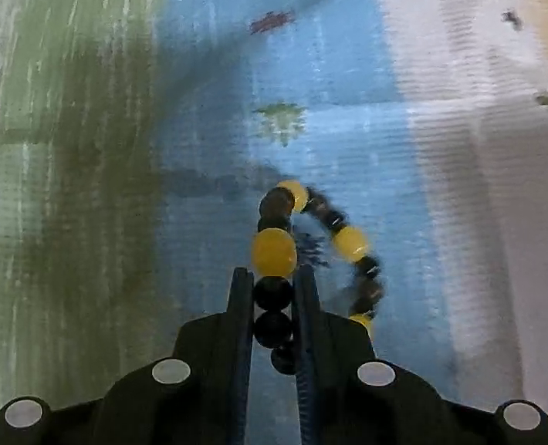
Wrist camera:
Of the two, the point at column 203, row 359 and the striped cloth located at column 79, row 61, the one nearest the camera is the point at column 203, row 359.
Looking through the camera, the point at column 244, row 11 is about 8.9in away.
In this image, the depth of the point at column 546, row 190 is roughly 7.9in.
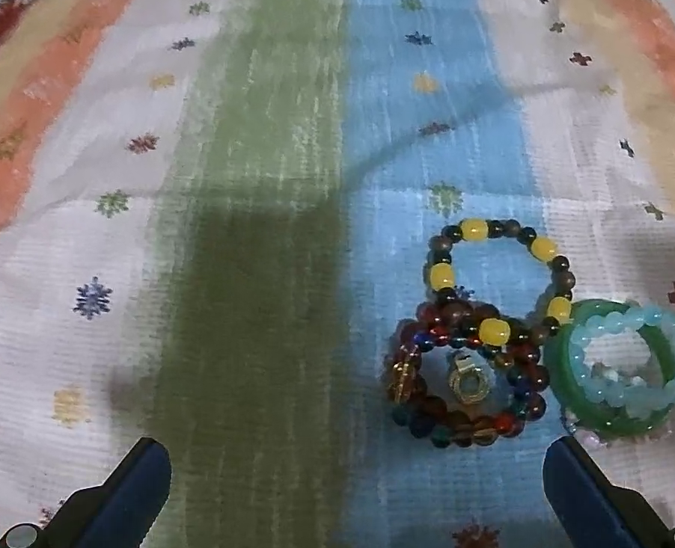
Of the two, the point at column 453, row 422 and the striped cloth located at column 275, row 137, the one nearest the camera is the point at column 453, row 422.
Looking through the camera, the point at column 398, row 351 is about 8.1in away.
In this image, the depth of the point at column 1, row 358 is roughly 7.7in.
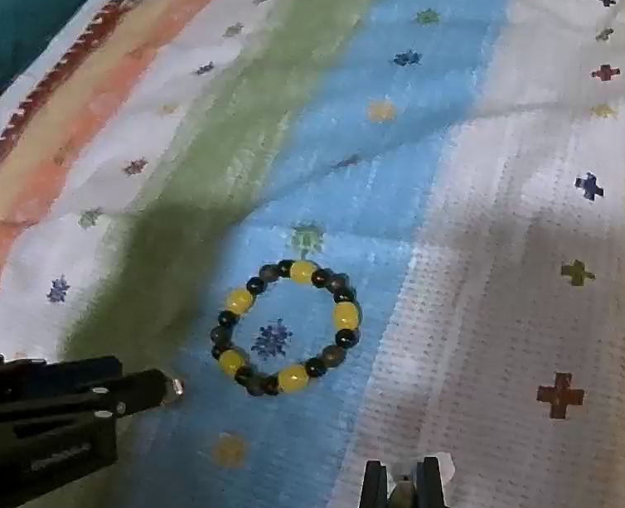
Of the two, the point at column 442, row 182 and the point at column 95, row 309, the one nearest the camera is the point at column 442, row 182.
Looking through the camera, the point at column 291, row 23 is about 17.3in away.
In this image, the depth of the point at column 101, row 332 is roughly 11.8in.
